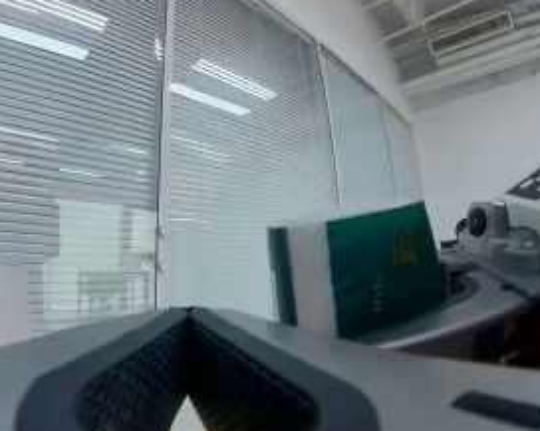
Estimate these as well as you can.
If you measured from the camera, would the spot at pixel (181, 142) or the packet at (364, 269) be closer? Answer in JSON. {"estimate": "packet at (364, 269)"}
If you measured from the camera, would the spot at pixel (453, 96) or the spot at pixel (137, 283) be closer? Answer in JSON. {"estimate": "spot at pixel (137, 283)"}
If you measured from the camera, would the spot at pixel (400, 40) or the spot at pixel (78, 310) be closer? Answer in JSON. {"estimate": "spot at pixel (78, 310)"}
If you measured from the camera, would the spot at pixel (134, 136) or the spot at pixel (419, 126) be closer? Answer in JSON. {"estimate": "spot at pixel (134, 136)"}
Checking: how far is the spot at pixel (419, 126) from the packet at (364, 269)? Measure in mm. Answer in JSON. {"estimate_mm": 3908}
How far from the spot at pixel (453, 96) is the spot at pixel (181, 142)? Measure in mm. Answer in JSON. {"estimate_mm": 3712}
